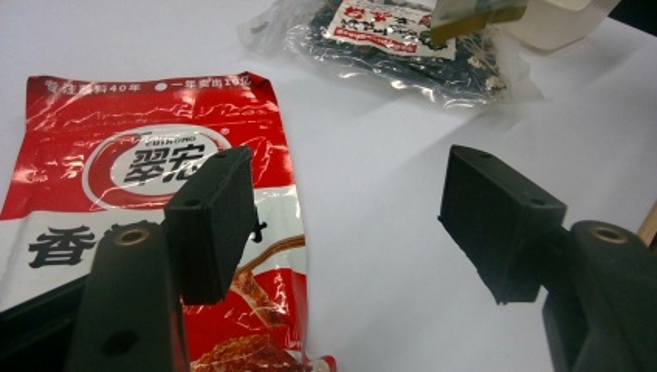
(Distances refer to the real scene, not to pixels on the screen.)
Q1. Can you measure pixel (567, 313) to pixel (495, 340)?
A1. I'd say 5.0 in.

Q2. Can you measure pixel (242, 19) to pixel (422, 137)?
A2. I'd say 9.0 in.

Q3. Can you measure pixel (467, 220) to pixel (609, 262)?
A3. I'd say 1.5 in.

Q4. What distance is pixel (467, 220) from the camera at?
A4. The depth is 3.8 in.

